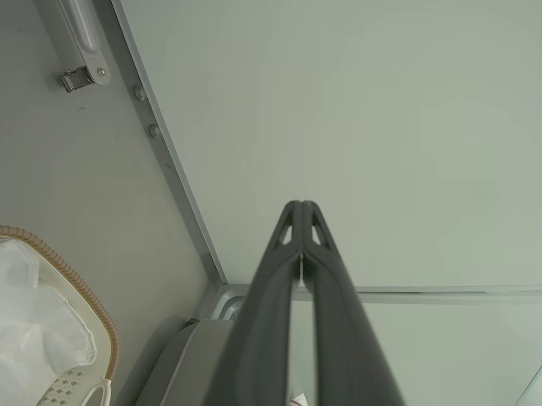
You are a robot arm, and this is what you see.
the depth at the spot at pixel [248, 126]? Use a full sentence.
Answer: The spot at pixel [248, 126] has a depth from the camera of 647 millimetres.
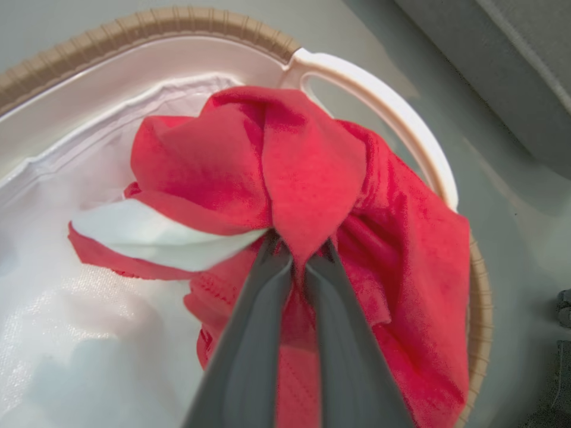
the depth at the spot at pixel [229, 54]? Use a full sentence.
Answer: The spot at pixel [229, 54] has a depth from the camera of 146 millimetres.
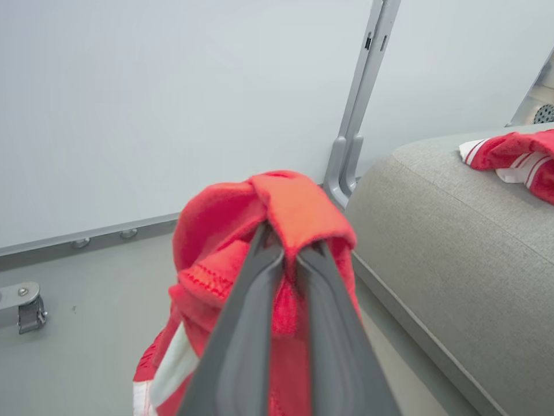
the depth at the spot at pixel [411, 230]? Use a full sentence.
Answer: The spot at pixel [411, 230] has a depth from the camera of 472 millimetres.
